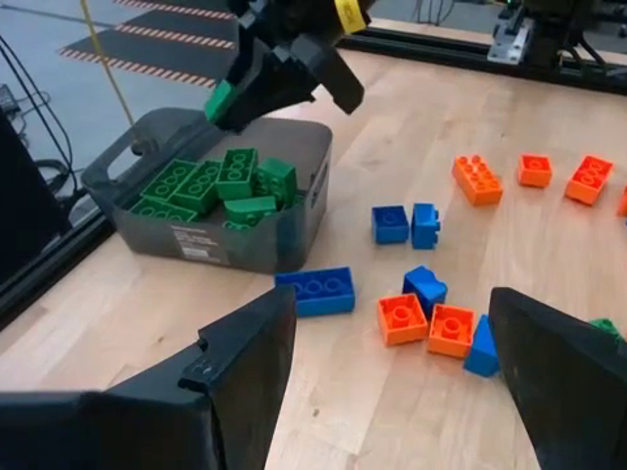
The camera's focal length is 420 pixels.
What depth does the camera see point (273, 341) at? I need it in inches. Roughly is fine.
3
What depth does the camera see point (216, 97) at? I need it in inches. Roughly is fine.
14
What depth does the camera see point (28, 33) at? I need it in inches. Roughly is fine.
123
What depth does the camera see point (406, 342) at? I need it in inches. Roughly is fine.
13
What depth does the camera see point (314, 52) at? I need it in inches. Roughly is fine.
11
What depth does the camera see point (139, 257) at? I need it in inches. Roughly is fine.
16
